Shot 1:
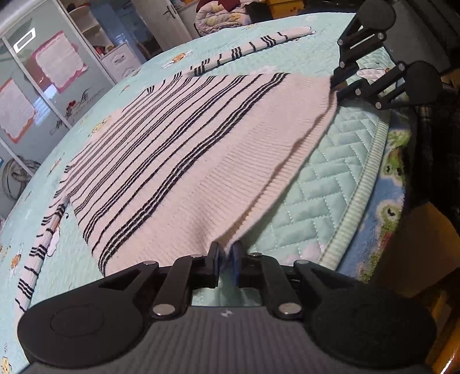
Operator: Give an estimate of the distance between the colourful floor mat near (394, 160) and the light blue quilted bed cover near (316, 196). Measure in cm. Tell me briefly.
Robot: approx 8 centimeters
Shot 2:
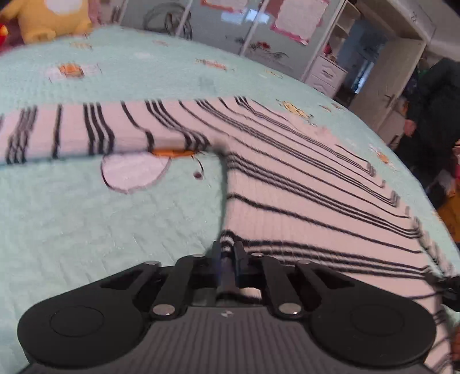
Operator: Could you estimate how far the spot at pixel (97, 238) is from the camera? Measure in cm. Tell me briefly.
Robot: Close to 13 centimeters.
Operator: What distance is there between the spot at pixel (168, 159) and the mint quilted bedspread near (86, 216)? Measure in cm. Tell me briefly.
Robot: Somewhere around 10 centimeters.
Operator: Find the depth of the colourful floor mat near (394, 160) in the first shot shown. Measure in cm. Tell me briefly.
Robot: It's 14 centimeters away.
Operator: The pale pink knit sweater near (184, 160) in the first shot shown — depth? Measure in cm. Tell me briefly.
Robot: I'd estimate 23 centimeters.
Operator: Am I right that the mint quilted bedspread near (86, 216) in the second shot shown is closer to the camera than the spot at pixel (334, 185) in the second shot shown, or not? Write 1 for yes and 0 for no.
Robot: 1
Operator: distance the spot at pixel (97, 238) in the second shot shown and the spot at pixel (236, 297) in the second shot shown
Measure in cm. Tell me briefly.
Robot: About 10 centimeters.
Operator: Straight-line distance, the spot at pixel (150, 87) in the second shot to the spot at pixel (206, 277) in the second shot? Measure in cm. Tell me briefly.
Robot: It's about 35 centimeters.
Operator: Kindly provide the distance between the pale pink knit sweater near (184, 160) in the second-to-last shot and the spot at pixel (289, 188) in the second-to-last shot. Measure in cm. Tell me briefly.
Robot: Around 12 centimeters.
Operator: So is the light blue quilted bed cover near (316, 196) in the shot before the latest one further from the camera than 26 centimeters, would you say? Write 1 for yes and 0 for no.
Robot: 0
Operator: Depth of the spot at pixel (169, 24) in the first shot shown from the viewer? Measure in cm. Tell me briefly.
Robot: About 211 centimeters from the camera.
